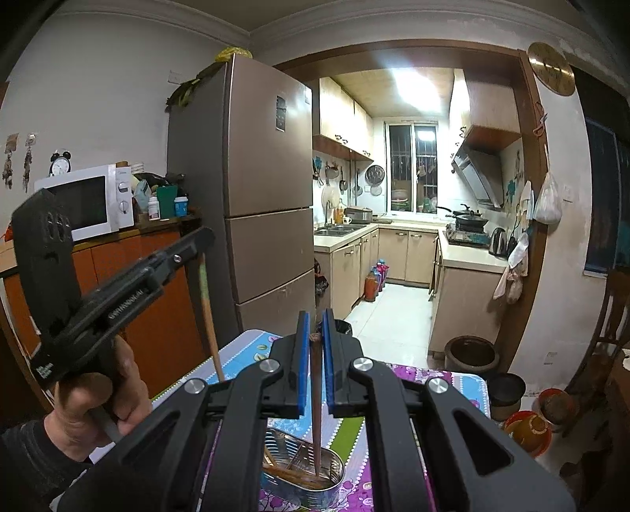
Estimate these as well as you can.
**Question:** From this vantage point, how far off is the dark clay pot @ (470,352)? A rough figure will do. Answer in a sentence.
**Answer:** In camera coordinates, the dark clay pot @ (470,352) has a depth of 130 centimetres.

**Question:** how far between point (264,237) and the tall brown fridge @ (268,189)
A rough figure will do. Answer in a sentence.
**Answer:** A string stretched from point (264,237) to the tall brown fridge @ (268,189) would measure 21 centimetres.

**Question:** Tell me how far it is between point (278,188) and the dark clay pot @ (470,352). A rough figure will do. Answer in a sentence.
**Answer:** In the real scene, point (278,188) and the dark clay pot @ (470,352) are separated by 155 centimetres, point to point.

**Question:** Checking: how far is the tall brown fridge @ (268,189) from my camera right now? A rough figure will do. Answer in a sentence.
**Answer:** Seen from the camera, the tall brown fridge @ (268,189) lies at a depth of 98 centimetres.

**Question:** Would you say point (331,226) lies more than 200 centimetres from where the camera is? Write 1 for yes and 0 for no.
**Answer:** 1

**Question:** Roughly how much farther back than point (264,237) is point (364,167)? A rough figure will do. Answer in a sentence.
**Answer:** From the viewpoint, point (364,167) is farther than point (264,237) by approximately 226 centimetres.

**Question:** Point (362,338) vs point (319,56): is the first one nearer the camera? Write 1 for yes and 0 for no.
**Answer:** 0

